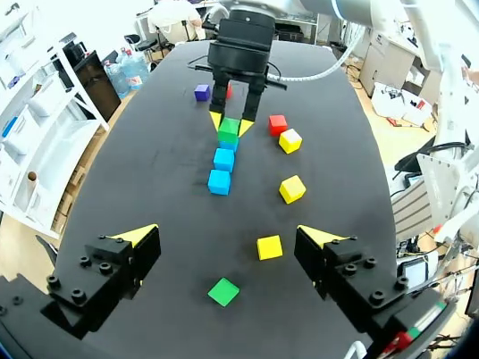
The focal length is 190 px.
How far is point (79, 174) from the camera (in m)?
1.29
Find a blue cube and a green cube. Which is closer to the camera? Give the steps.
Blue cube: at (219, 181), depth ≈ 30.4 cm
Green cube: at (224, 289), depth ≈ 20.9 cm
Depths: 20.9 < 30.4
Closer to the camera: green cube
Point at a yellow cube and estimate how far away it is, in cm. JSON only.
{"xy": [268, 245], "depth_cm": 23.8}
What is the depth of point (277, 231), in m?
0.27
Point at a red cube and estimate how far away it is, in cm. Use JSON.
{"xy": [278, 126], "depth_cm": 35.7}
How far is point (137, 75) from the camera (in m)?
1.82
